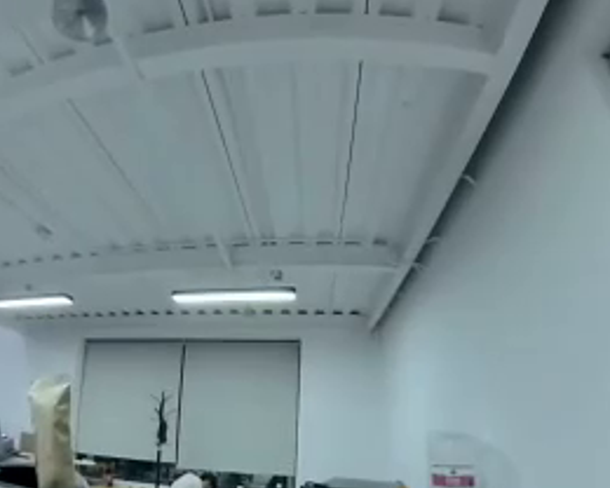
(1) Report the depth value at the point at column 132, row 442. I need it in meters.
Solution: 3.775 m
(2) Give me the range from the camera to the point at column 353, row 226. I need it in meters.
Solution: 2.899 m
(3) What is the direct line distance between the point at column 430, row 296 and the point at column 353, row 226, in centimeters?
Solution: 81.5 cm
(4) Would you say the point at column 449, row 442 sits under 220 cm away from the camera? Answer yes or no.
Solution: yes
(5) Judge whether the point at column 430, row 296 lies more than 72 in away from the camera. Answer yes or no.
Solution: yes
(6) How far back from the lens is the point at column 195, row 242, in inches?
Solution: 121.7 in
